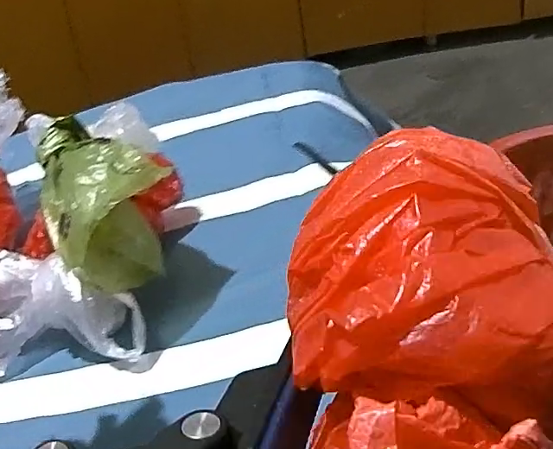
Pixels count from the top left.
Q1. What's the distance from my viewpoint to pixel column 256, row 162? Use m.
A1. 0.394 m.

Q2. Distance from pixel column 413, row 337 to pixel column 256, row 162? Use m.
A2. 0.321 m.

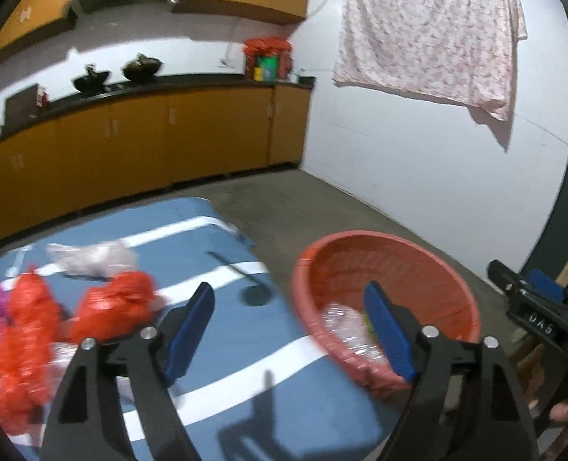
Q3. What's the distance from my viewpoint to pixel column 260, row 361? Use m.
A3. 0.188 m.

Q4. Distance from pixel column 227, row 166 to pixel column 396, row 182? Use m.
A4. 1.206 m.

